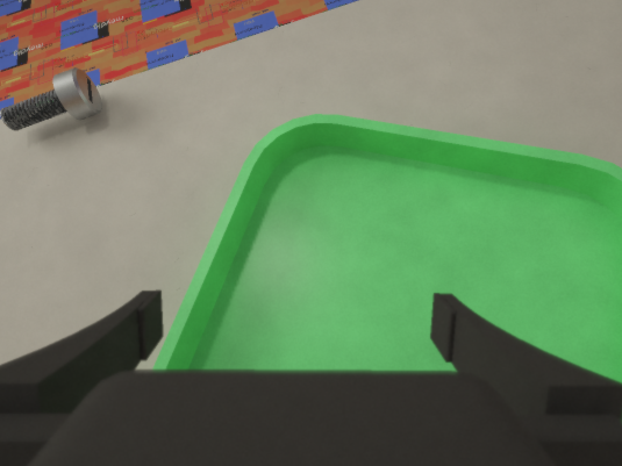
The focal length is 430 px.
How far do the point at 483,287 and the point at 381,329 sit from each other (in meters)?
0.051

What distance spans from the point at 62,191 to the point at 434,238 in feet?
0.737

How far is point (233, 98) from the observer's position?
0.273 meters

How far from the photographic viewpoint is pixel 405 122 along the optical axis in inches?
9.60

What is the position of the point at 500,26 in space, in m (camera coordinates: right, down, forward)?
(0.118, -0.128, 0.260)

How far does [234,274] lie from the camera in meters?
0.221

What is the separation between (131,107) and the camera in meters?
0.284

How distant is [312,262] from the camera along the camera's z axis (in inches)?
8.52

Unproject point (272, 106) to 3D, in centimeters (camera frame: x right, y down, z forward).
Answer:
(-2.4, -7.9, 26.5)

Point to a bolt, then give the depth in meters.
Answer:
(59,100), 0.262 meters

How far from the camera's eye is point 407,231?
214 mm

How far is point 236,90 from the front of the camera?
275 millimetres

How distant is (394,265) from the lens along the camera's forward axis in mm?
209

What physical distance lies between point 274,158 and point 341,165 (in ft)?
0.122

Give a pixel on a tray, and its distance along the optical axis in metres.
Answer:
[422, 223], 0.215 metres

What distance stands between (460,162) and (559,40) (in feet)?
0.359
